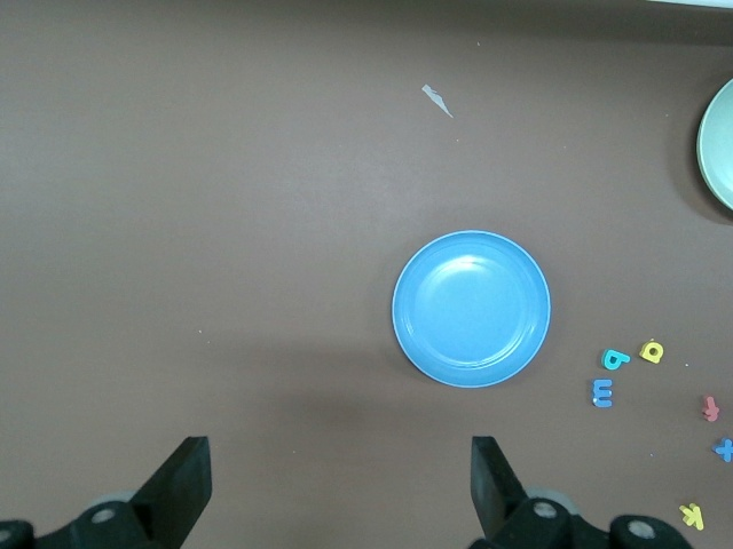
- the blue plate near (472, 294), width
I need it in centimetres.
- about 19.5 centimetres
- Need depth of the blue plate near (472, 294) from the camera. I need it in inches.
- about 22.2 inches
